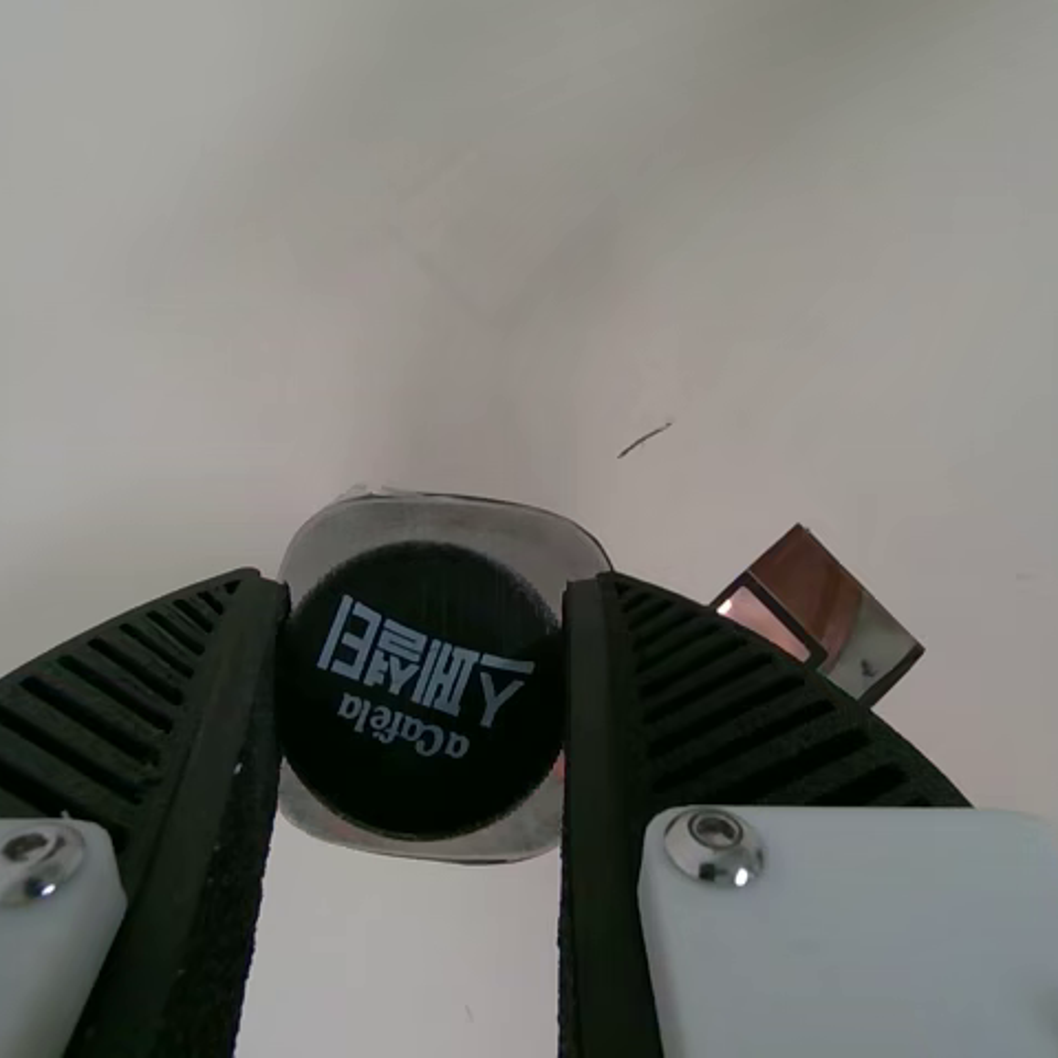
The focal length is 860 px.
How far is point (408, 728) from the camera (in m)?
0.111
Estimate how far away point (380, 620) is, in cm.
11.2
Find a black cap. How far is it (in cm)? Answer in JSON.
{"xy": [422, 704], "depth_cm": 11.1}
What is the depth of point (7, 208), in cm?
31.1
